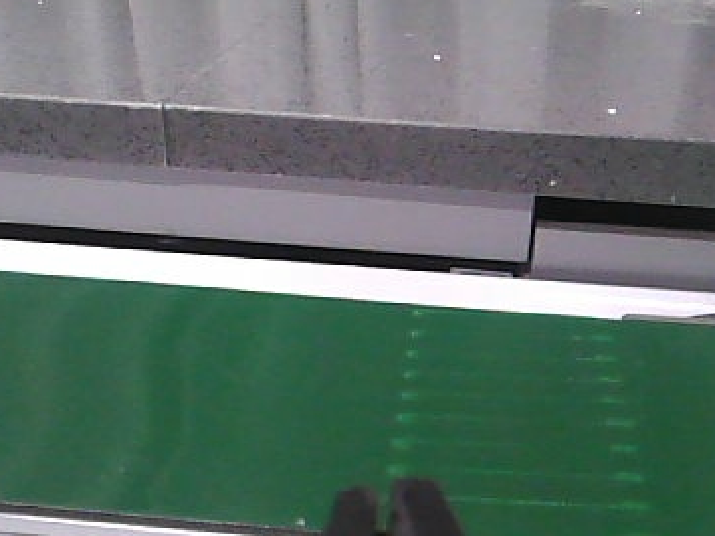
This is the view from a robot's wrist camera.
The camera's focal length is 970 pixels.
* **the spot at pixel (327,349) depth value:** 14.8 inches
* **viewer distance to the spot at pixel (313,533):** 11.1 inches
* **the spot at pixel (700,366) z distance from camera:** 14.5 inches
